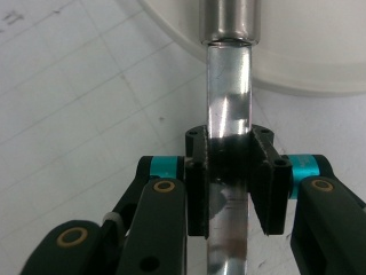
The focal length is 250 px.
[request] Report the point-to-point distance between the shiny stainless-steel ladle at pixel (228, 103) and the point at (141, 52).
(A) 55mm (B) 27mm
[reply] A
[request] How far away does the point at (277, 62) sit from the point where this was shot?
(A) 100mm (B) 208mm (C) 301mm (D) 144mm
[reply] A
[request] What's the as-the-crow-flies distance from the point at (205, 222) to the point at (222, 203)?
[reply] 18mm
